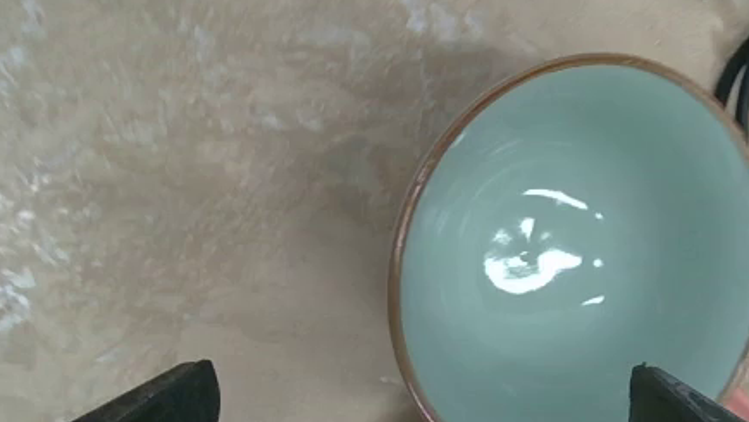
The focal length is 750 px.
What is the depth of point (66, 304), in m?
0.21
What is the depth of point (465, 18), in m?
0.24
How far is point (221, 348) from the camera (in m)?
0.23
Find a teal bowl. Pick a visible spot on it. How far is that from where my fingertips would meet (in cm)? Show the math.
Where the fingertips would meet: pixel (420, 378), depth ≈ 14.8 cm
Teal bowl: pixel (582, 247), depth ≈ 23.8 cm
Forward = object depth - fingertip depth = 23.8 - 14.8 = 9.0 cm
Right of the fingertips ≈ 4.8 cm
Down from the fingertips ≈ -2.7 cm
Straight-line distance = sqrt(forward^2 + right^2 + down^2) = sqrt(9.0^2 + 4.8^2 + (-2.7)^2) = 10.6 cm
